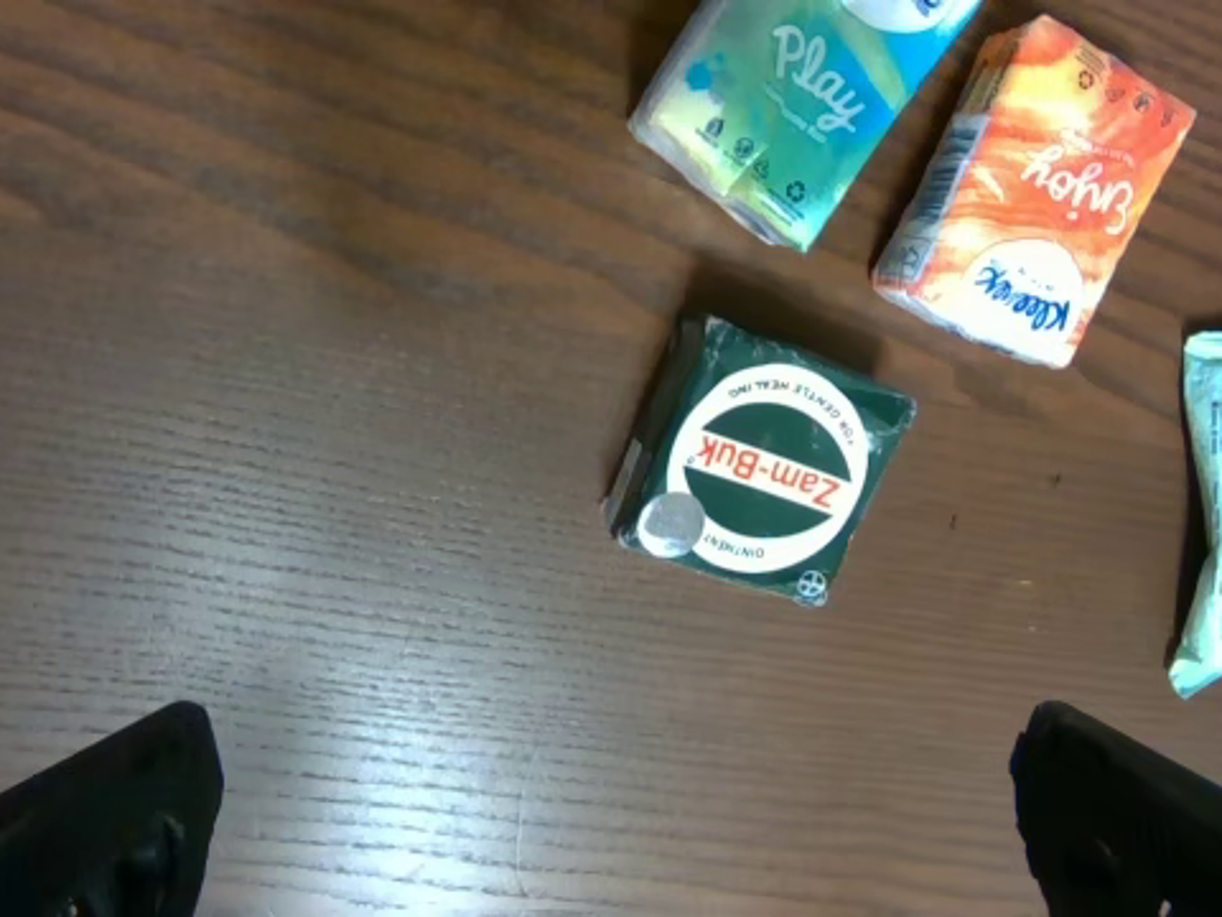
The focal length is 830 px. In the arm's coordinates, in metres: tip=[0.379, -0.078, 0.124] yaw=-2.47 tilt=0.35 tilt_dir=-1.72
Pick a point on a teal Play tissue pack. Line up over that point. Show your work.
Teal Play tissue pack: pixel (793, 75)
Spot straight below the gripper: (480, 480)
Offset right in the picture ≈ 0.067 m
Offset up in the picture ≈ 0.097 m
Picture right, in the arm's axes = (cos(yaw), sin(yaw)) = (cos(-2.47), sin(-2.47)) = (-0.783, -0.622)
Picture up, in the arm's axes = (-sin(yaw), cos(yaw)) = (0.622, -0.783)
Move = offset right * picture right + offset up * picture up = 0.067 * (-0.783, -0.622) + 0.097 * (0.622, -0.783) = (0.008, -0.118) m
Goal = tip + move = (0.379, -0.078) + (0.008, -0.118) = (0.387, -0.196) m
Distance to move = sqrt(0.008^2 + (-0.118)^2) = 0.118 m
Lined up already (within 0.02 m)? 0.118 >= 0.02, so no
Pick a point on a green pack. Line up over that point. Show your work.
Green pack: pixel (770, 431)
Spot straight below the gripper: (480, 480)
Offset right in the picture ≈ 0.069 m
Offset up in the picture ≈ 0.016 m
Picture right, in the arm's axes = (cos(yaw), sin(yaw)) = (cos(-2.47), sin(-2.47)) = (-0.783, -0.622)
Picture up, in the arm's axes = (-sin(yaw), cos(yaw)) = (0.622, -0.783)
Move = offset right * picture right + offset up * picture up = 0.069 * (-0.783, -0.622) + 0.016 * (0.622, -0.783) = (-0.044, -0.055) m
Goal = tip + move = (0.379, -0.078) + (-0.044, -0.055) = (0.335, -0.133) m
Distance to move = sqrt((-0.044)^2 + (-0.055)^2) = 0.070 m
Lined up already (within 0.02 m)? 0.070 >= 0.02, so no
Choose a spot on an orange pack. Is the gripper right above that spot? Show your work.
Orange pack: pixel (1065, 136)
Spot straight below the gripper: (480, 480)
Offset right in the picture ≈ 0.142 m
Offset up in the picture ≈ 0.088 m
Picture right, in the arm's axes = (cos(yaw), sin(yaw)) = (cos(-2.47), sin(-2.47)) = (-0.783, -0.622)
Picture up, in the arm's axes = (-sin(yaw), cos(yaw)) = (0.622, -0.783)
Move = offset right * picture right + offset up * picture up = 0.142 * (-0.783, -0.622) + 0.088 * (0.622, -0.783) = (-0.056, -0.157) m
Goal = tip + move = (0.379, -0.078) + (-0.056, -0.157) = (0.323, -0.235) m
Distance to move = sqrt((-0.056)^2 + (-0.157)^2) = 0.167 m
Lined up (within 0.02 m)? 0.167 >= 0.02, so no
